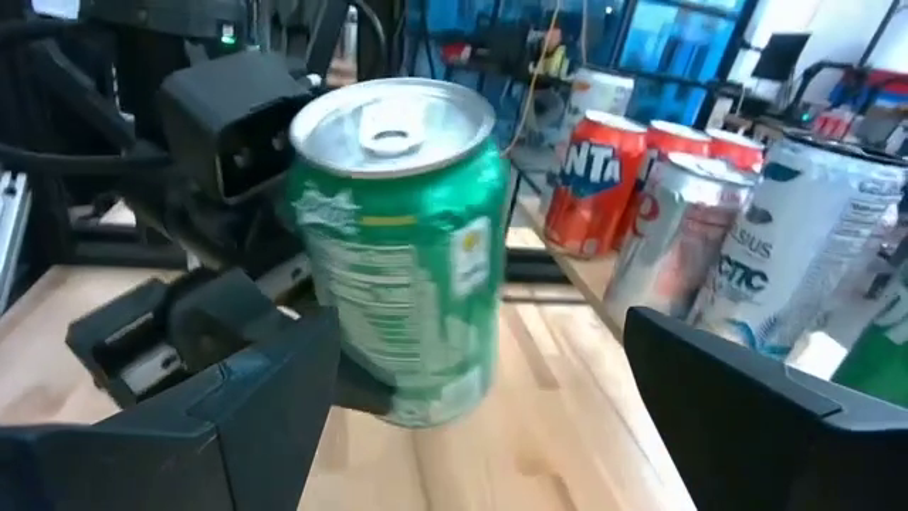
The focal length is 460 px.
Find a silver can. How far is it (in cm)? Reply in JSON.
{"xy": [695, 196], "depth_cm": 27.7}
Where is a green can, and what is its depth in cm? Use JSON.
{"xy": [399, 176], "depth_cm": 12.4}
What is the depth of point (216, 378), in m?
0.070
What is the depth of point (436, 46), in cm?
380.2
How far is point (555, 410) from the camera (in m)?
0.450
